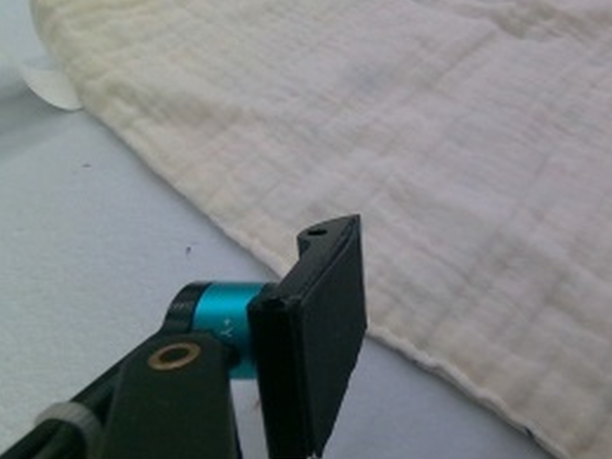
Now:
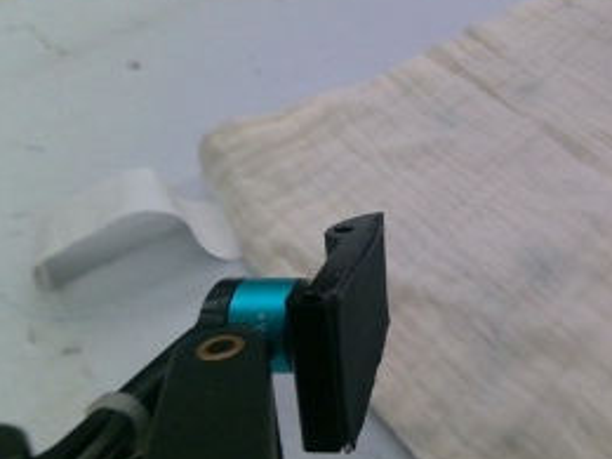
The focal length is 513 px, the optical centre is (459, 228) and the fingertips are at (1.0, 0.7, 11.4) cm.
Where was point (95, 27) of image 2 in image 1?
out of view
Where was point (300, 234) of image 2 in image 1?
[134, 75]
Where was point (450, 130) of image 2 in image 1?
out of view
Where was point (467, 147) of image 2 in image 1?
[310, 3]
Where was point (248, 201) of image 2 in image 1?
[80, 49]
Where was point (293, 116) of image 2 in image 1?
out of view
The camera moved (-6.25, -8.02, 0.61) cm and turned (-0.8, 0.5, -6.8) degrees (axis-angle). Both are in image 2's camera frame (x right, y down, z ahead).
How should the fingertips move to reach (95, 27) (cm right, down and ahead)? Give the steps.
Same point in image 1: out of view, so can't triangulate
Estimated depth ≈ 25.8 cm
Right of the camera ≈ -18.6 cm
Down from the camera ≈ -10.3 cm
From the fingertips = (right, down, depth) - fingertips = (-18.6, -10.3, 25.8) - (1.0, 0.7, 11.4) = (-19.6, -11.0, 14.4) cm
Between the fingers? no
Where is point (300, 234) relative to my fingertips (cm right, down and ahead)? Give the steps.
Same point in image 1: (134, 75)
Lens distortion: small
Corrected for the turn = (134, 75) rotated by (0.8, -0.5, 6.8) degrees = (147, 28)
Disparity in y = 28 - 234 = -206 px
Pixels from centre = 28 - 228 = -200 px
Depth = (focal length × move down - pixels from centre × move ahead) / disparity = (513 × (-8.02) - (-200) × 0.61) / (-206) = (-4114.26 - (-122)) / (-206) = -3992.26 / (-206) = 19.4 cm
Right of the camera = (x - centre x) × depth / focal length = (300 - 459) × 19.4 / 513 = -6.0 cm
Down from the camera = (y - centre y) × depth / focal length = (234 - 228) × 19.4 / 513 = 0.2 cm
From the fingertips = (right, down, depth) - fingertips = (-6.0, 0.2, 19.4) - (1.0, 0.7, 11.4) = (-7.0, -0.5, 8.0) cm
Between the fingers? no
